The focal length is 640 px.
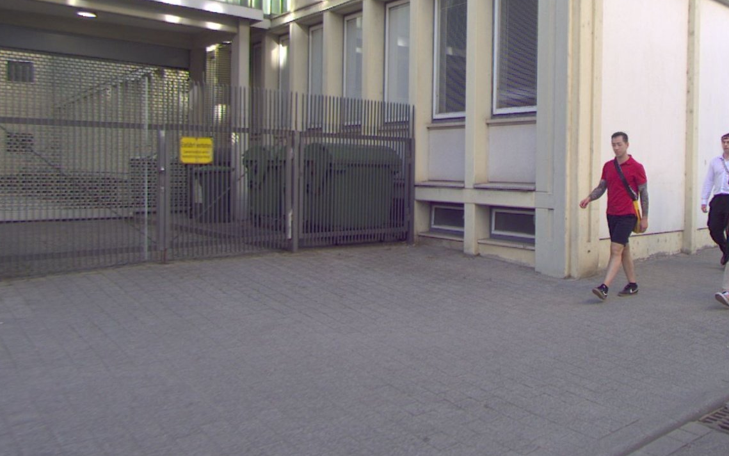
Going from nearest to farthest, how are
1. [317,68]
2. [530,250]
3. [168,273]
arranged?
[168,273]
[530,250]
[317,68]

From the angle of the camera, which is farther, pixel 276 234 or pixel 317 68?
pixel 317 68

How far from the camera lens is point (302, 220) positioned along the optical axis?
28.8 feet

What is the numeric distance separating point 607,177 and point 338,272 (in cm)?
327

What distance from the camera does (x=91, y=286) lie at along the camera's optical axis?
6.57m

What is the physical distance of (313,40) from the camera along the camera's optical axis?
12943 millimetres

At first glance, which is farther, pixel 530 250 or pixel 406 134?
pixel 406 134

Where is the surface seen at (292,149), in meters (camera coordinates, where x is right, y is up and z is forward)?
(-0.95, 1.01, 8.60)

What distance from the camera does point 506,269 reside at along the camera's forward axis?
8.01 metres

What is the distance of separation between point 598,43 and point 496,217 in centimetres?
271

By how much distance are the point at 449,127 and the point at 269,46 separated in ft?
19.7

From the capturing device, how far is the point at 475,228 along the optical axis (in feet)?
29.4

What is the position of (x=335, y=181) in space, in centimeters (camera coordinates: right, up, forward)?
(-39, 64, 909)

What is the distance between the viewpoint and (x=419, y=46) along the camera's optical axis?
9.75 metres

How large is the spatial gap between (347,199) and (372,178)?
1.82 ft

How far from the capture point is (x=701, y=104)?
9590 millimetres

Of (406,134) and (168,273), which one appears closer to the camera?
(168,273)

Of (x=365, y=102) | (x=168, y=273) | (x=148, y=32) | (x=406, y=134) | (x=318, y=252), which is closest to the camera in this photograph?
(x=168, y=273)

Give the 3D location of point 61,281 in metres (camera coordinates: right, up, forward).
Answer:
(-2.95, -0.49, 6.71)

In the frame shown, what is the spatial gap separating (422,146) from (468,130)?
1162mm

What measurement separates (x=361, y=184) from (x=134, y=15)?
5.81 metres

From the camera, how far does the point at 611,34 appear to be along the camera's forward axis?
7.96m

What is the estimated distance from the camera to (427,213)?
1008cm
